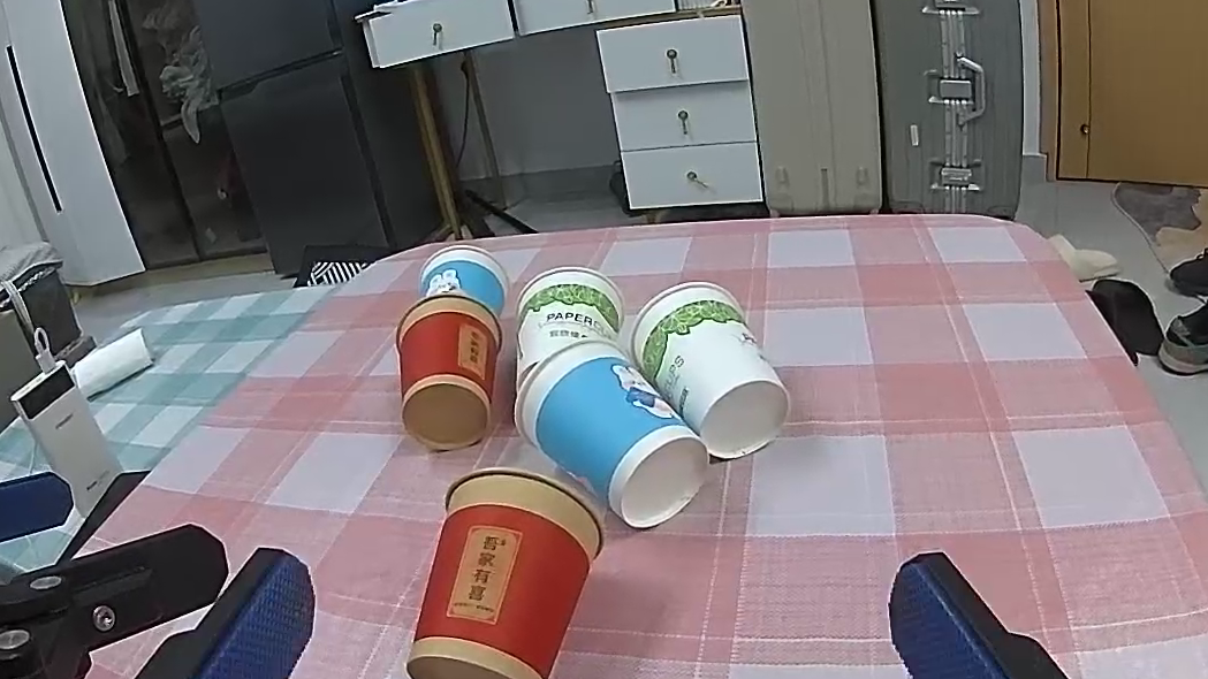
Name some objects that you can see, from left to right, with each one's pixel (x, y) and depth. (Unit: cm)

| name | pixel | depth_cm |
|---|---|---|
| red paper cup | [448, 346] | 43.8 |
| blue paper cup | [468, 271] | 53.1 |
| green white paper cup | [561, 307] | 44.6 |
| blue paper cup | [586, 406] | 35.0 |
| white drawer cabinet | [678, 51] | 167.0 |
| green white paper cup | [693, 342] | 38.3 |
| white drawer cabinet | [698, 114] | 175.9 |
| white drawer cabinet | [730, 173] | 183.4 |

